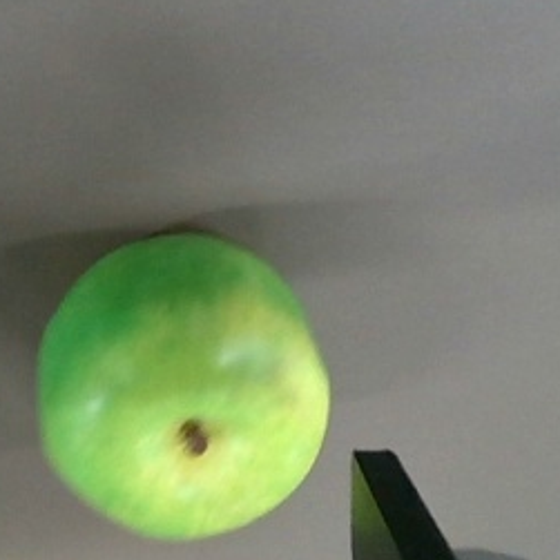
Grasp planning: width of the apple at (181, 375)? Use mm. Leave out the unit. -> 78
